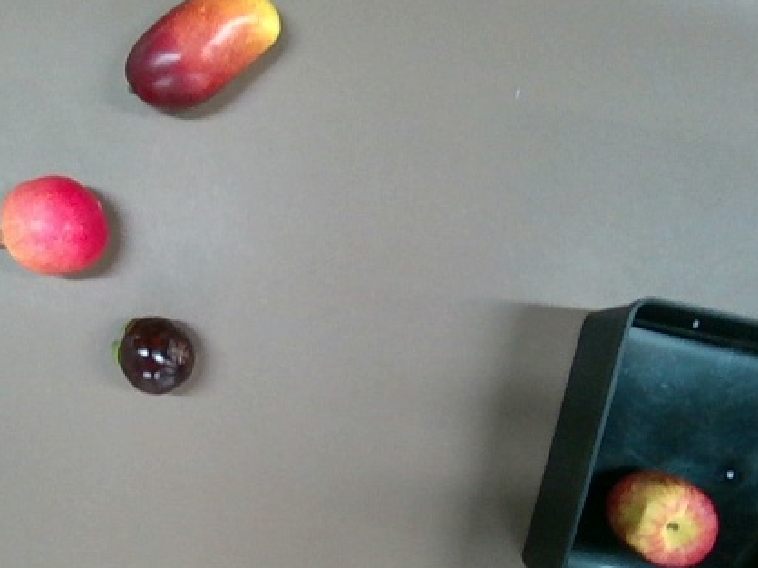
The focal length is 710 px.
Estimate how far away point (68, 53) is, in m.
0.562
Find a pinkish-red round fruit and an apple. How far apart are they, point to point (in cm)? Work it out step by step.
Pinkish-red round fruit: at (53, 222), depth ≈ 51.5 cm
Apple: at (662, 516), depth ≈ 52.2 cm
Offset in the image plane ≈ 50.2 cm
Depth offset = 52.2 − 51.5 = 0.7 cm
Straight-line distance = √(offset in the image plane² + depth offset²) = √(50.2² + 0.7²) = 50.2 cm
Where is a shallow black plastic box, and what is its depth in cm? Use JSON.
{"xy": [673, 385], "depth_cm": 57.7}
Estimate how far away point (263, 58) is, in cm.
55.6
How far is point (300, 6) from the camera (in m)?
0.549
